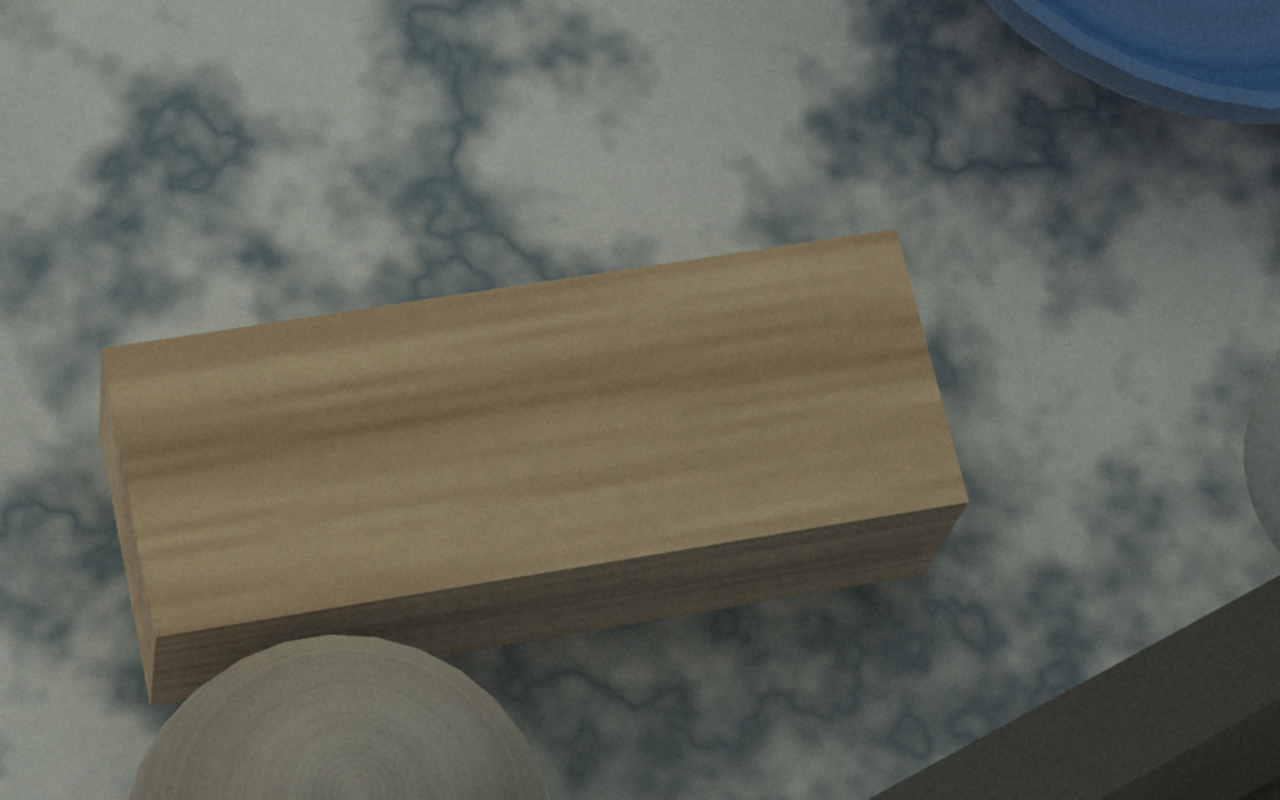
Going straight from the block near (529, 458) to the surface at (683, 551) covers 2.9 cm.
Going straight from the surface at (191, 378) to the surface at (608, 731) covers 9.2 cm.
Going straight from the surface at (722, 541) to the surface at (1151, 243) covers 11.7 cm.
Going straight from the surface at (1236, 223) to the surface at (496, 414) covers 15.2 cm.
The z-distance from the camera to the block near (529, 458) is 63.0 cm.
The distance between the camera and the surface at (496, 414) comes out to 63.2 cm.
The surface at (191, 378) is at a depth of 62.7 cm.
